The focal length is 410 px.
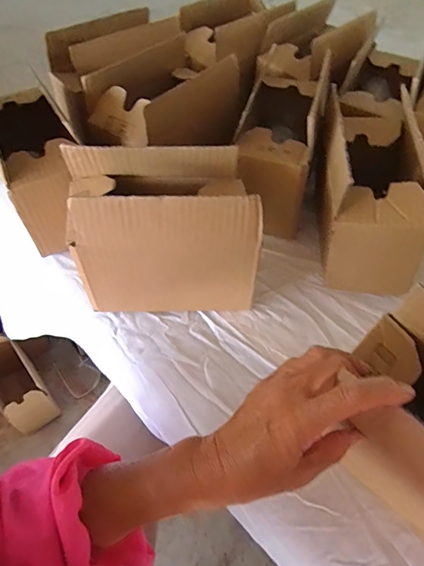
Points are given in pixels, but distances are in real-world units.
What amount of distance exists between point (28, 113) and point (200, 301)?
31.6cm

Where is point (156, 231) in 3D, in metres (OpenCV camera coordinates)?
(-0.049, -0.046, 0.363)

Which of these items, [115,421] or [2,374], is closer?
[115,421]

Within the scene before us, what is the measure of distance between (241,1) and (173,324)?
504 mm

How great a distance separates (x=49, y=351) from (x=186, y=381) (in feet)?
2.799

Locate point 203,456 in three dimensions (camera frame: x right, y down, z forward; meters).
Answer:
(-0.006, 0.117, 0.276)

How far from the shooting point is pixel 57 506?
0.840 feet

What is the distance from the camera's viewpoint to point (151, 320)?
46.2 cm

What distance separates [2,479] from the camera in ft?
0.978

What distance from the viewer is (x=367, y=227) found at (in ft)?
1.299

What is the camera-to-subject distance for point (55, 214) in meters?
0.456

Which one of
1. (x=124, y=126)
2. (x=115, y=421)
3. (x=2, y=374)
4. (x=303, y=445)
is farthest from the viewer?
(x=2, y=374)

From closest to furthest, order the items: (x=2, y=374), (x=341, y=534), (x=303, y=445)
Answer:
(x=303, y=445), (x=341, y=534), (x=2, y=374)

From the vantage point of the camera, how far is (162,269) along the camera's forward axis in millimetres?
406

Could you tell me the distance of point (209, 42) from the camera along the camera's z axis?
0.602 metres

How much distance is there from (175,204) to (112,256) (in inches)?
3.42

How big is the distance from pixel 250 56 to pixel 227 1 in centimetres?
9.4

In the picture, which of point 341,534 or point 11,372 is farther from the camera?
point 11,372

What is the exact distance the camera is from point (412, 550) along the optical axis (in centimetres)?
34.1

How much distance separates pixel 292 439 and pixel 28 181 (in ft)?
1.193

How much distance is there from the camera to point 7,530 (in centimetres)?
26.7

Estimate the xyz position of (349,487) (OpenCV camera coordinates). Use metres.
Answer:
(0.122, 0.181, 0.364)

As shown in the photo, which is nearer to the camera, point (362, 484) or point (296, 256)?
point (362, 484)
